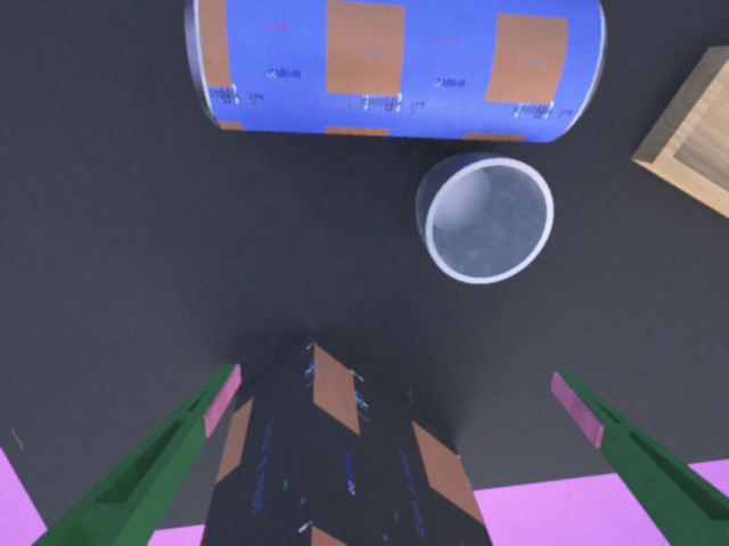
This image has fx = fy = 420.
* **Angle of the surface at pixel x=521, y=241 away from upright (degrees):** 2
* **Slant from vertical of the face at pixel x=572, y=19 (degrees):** 60
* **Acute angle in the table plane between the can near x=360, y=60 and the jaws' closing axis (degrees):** 2
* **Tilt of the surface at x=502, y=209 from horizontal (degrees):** 77
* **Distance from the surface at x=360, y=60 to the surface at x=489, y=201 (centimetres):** 10.1
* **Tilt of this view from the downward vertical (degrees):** 25
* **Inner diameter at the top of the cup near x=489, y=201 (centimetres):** 4.6
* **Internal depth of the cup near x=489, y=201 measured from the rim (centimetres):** 4.3
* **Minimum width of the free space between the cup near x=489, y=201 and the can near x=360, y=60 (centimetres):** 0.5
